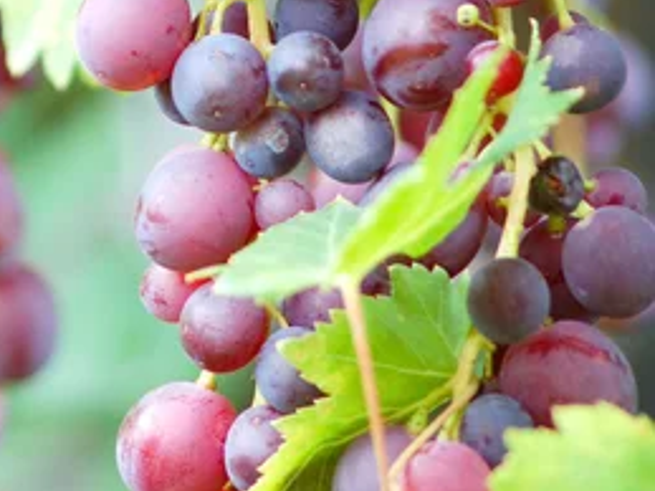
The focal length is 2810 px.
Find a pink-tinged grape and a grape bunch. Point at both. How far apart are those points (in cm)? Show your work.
Pink-tinged grape: pixel (567, 370), depth ≈ 41.9 cm
Grape bunch: pixel (304, 51), depth ≈ 44.5 cm
Difference in the image plane ≈ 6.1 cm
Depth difference = 44.5 - 41.9 = 2.6 cm
Straight-line distance = sqrt(difference in the image plane^2 + depth difference^2) = sqrt(6.1^2 + 2.6^2) = 6.6 cm
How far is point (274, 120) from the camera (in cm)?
45.5
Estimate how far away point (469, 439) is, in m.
0.418
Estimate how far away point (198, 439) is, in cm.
45.1
